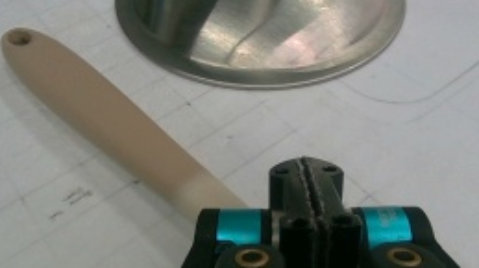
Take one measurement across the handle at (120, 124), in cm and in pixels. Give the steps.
Real span ≈ 2.0 cm
Edge pixels: (100, 149), (135, 107)
Span in the image = √((135 - 100)² + (149 - 107)²) = 55 px
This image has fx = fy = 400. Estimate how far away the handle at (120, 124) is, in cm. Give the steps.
Distance from the camera = focal length × real span / span in the image = 400 × 2.0 / 55 = 14.5 cm
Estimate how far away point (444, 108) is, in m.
0.166
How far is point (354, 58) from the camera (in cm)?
17.6
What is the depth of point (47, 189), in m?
0.142
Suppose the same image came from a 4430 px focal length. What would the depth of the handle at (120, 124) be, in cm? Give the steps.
Distance from the camera = focal length × real span / span in the image = 4430 × 2.0 / 55 = 161.1 cm
